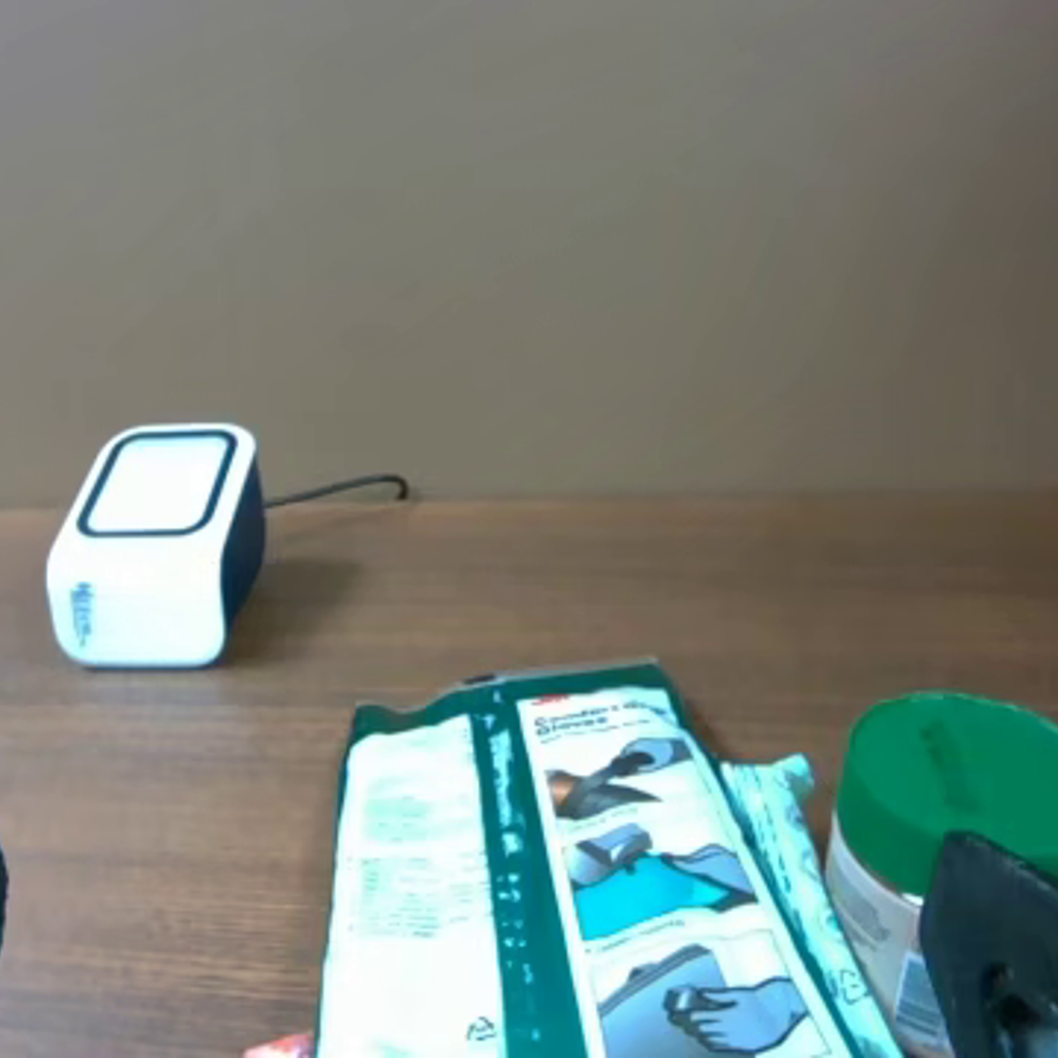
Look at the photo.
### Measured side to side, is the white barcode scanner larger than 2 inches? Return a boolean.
true

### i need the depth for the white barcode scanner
18.0 inches

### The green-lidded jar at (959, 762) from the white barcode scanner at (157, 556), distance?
13.7 inches

